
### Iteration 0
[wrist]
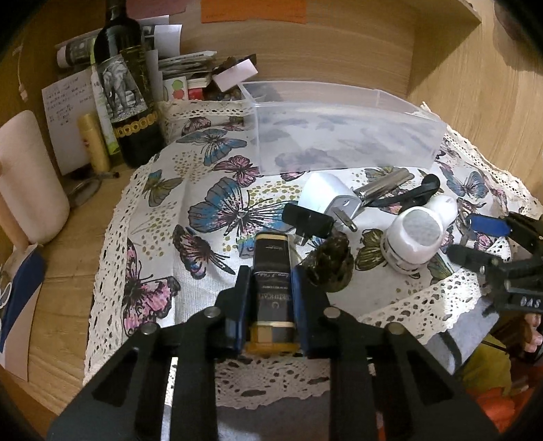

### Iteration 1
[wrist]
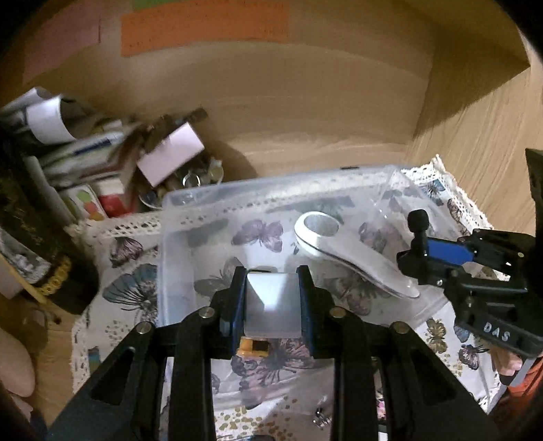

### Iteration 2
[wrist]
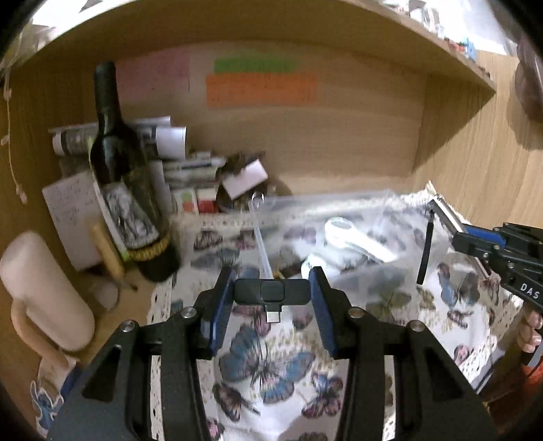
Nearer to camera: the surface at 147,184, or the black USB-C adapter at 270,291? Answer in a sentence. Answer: Measured from the camera, the closer of the surface at 147,184 and the black USB-C adapter at 270,291 is the black USB-C adapter at 270,291.
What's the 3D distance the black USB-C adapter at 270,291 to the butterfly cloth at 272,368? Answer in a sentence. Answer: As the crow flies, the black USB-C adapter at 270,291 to the butterfly cloth at 272,368 is 4.7 in.
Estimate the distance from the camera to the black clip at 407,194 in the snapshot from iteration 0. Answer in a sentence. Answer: From where the picture was taken, the black clip at 407,194 in the snapshot from iteration 0 is about 6.5 in away.
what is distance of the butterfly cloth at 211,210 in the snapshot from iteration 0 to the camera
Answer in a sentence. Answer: From where the picture was taken, the butterfly cloth at 211,210 in the snapshot from iteration 0 is about 6.5 in away.
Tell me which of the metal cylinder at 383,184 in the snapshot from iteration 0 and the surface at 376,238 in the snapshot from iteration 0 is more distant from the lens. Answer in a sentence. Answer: From the camera's viewpoint, the farther of the metal cylinder at 383,184 in the snapshot from iteration 0 and the surface at 376,238 in the snapshot from iteration 0 is the metal cylinder at 383,184 in the snapshot from iteration 0.
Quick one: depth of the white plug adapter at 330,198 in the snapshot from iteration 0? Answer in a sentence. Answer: In camera coordinates, the white plug adapter at 330,198 in the snapshot from iteration 0 has a depth of 5.2 in.
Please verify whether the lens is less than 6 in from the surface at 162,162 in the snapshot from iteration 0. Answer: Nope.
